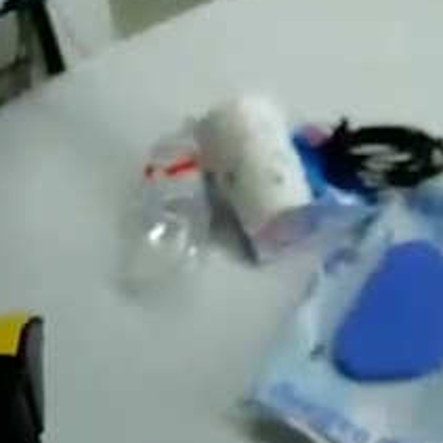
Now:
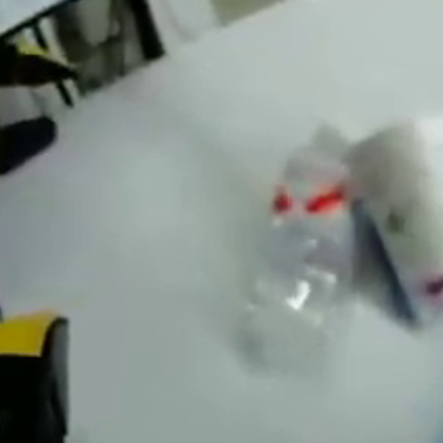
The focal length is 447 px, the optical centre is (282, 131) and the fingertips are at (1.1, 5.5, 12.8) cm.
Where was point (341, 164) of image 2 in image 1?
[193, 140]
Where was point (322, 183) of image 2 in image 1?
[179, 155]
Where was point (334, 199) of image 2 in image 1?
[188, 166]
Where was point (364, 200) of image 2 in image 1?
[209, 165]
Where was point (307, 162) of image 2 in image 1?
[173, 142]
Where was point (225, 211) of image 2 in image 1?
[112, 187]
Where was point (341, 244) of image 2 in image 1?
[194, 200]
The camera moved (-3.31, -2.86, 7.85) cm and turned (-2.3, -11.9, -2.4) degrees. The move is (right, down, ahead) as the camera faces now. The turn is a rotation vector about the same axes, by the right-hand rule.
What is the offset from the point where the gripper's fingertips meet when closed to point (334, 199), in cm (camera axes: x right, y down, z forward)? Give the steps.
In image 1: (188, 166)
Lens distortion: small
With the camera's turn undone = (188, 166) rotated by (2.3, 11.9, 2.4) degrees = (281, 145)
Shift in y = 145 - 199 = -54 px
Pixels from centre = 145 - 131 = 14 px
Depth = (focal length × move down - pixels from centre × move ahead) / shift = (447 × (-2.86) - 14 × 7.85) / (-54) = (-1278.42 - 109.9) / (-54) = -1388.32 / (-54) = 25.7 cm
Right of the camera = (x - centre x) × depth / focal length = (334 - 282) × 25.7 / 447 = 3.0 cm
Down from the camera = (y - centre y) × depth / focal length = (199 - 131) × 25.7 / 447 = 3.9 cm
From the fingertips = (right, down, depth) - fingertips = (3.0, 3.9, 25.7) - (1.1, 5.5, 12.8) = (1.9, -1.6, 12.9) cm
Would the fingertips close on that exact spot? no
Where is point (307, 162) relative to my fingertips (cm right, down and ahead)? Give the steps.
In image 1: (173, 142)
Lens distortion: too large to triangulate
Estimated depth ≈ 27.9 cm
Right of the camera = (x - centre x) × depth / focal length = (307 - 282) × 27.9 / 447 = 1.6 cm
Down from the camera = (y - centre y) × depth / focal length = (162 - 131) × 27.9 / 447 = 1.9 cm
From the fingertips = (right, down, depth) - fingertips = (1.6, 1.9, 27.9) - (1.1, 5.5, 12.8) = (0.5, -3.6, 15.1) cm
Would the fingertips close on that exact spot? no
